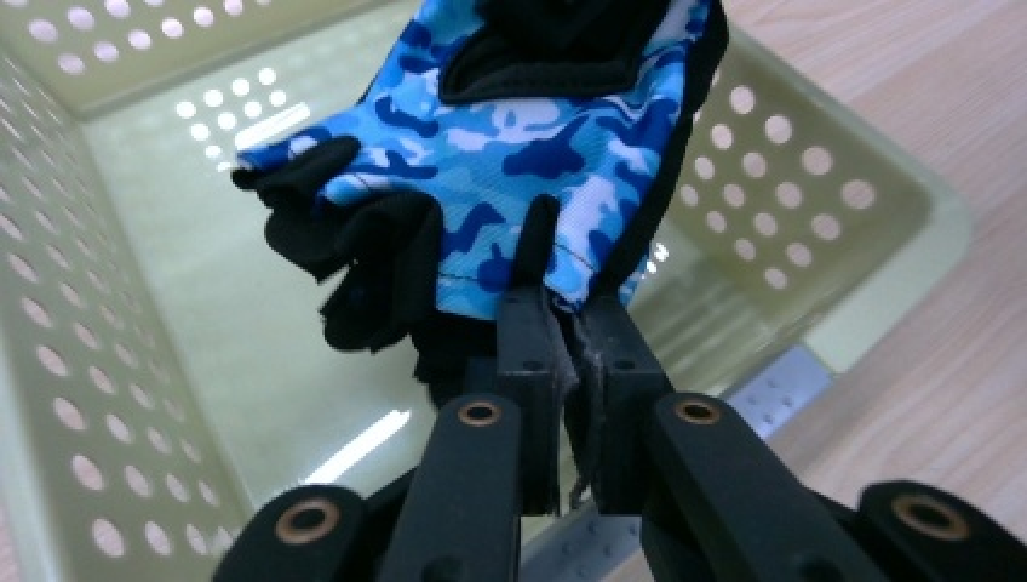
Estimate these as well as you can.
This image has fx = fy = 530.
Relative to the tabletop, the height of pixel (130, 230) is 0 cm.
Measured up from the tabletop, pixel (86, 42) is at 3 cm.
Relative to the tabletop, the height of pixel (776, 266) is 2 cm.
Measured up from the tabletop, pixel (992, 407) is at 0 cm.
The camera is 19 cm above the tabletop.
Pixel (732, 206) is 3 cm above the tabletop.
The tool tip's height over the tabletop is 8 cm.
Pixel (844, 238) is 5 cm above the tabletop.
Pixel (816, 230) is 4 cm above the tabletop.
